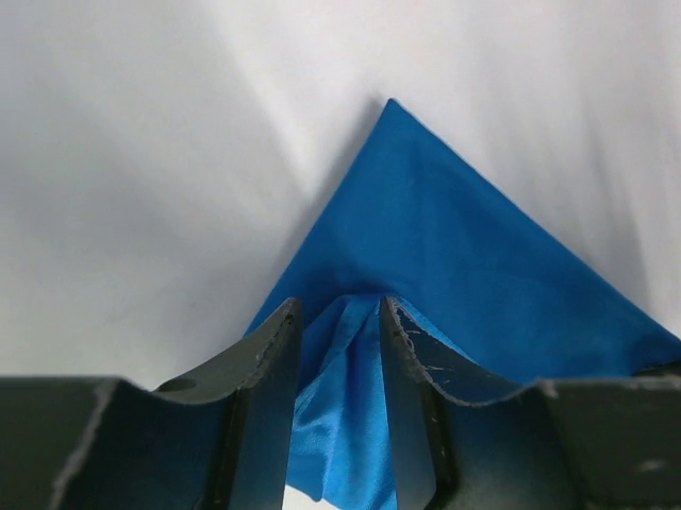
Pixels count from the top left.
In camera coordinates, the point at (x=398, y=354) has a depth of 10.5 centimetres.
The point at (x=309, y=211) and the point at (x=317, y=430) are 9.1 centimetres apart.
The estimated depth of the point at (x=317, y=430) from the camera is 17.2 centimetres.
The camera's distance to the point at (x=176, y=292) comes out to 16.1 centimetres.
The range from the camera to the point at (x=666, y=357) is 25.9 centimetres.
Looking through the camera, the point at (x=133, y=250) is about 15.3 centimetres away.
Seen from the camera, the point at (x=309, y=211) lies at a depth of 17.4 centimetres.
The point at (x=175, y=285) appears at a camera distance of 16.0 centimetres.
